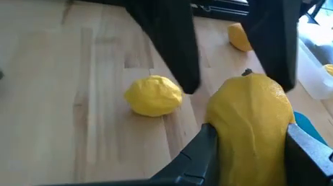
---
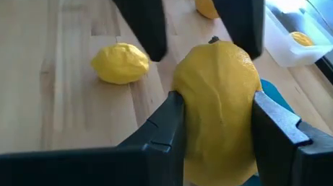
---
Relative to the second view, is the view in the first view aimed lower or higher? higher
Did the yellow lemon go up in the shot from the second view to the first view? no
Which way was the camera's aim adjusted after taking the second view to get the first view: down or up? up
